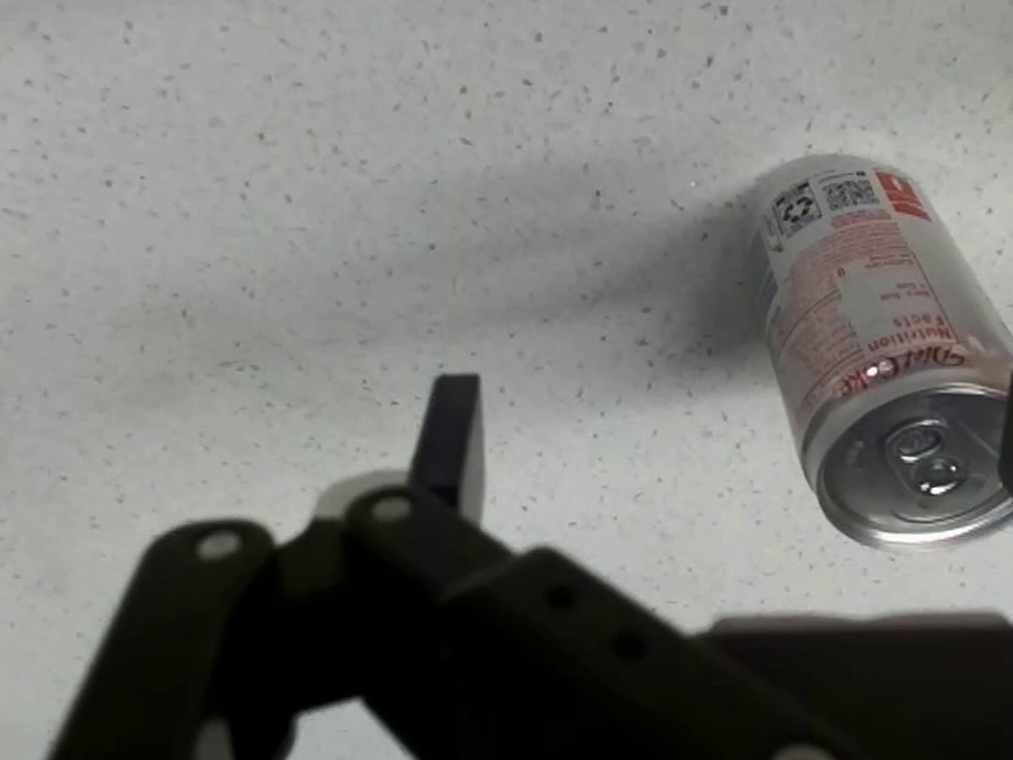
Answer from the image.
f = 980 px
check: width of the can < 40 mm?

no

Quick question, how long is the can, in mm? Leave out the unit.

111

